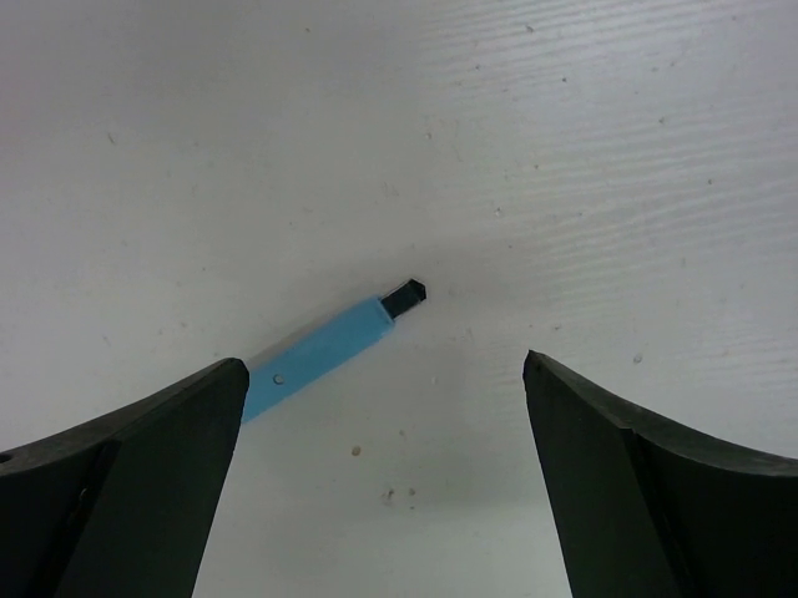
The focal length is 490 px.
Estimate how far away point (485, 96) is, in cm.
17.9
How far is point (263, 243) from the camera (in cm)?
20.7
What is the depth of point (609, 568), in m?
0.090
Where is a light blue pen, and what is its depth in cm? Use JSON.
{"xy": [355, 329], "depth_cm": 20.4}
